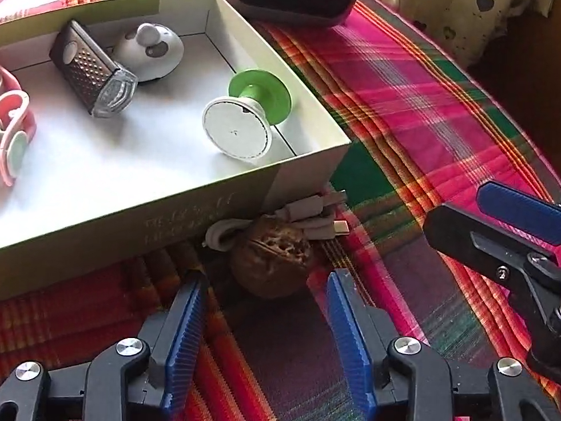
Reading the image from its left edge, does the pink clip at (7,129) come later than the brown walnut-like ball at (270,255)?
no
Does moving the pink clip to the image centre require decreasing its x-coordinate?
no
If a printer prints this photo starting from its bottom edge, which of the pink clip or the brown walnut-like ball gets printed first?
the brown walnut-like ball
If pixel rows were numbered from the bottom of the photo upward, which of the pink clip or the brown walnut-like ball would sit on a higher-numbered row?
the pink clip
